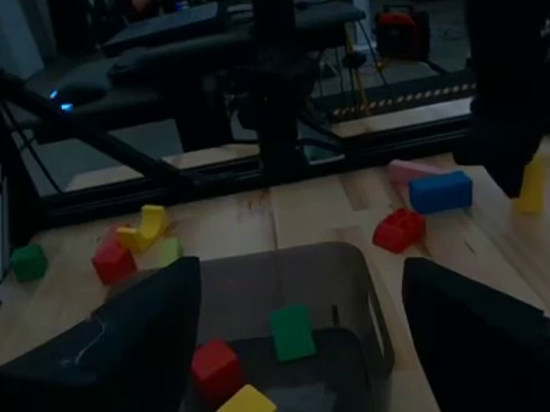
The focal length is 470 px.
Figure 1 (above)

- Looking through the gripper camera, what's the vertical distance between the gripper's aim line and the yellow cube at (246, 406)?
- Around 174 mm down, I think.
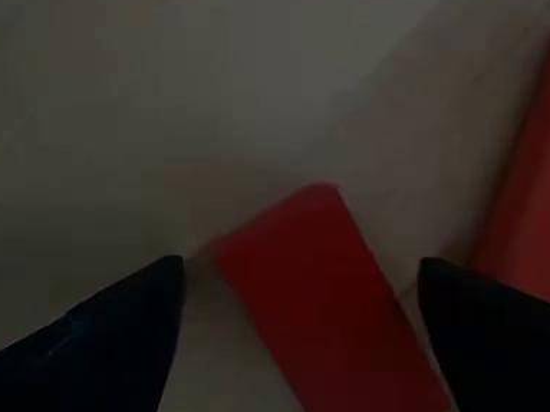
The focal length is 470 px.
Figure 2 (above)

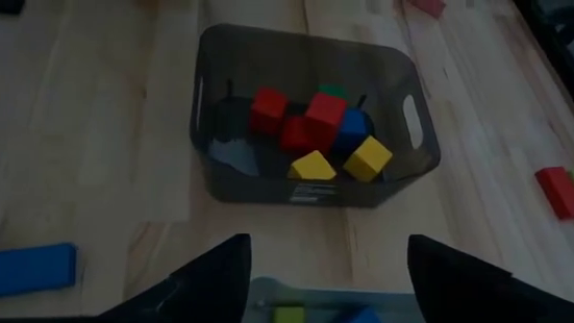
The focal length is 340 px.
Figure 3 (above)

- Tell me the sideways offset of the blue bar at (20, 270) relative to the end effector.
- Maybe 205 mm to the left.
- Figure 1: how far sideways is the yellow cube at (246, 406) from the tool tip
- 20 mm to the left, approximately.
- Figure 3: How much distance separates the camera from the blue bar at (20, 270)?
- 231 mm or so.
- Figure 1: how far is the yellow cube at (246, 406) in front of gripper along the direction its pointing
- Approximately 133 mm.
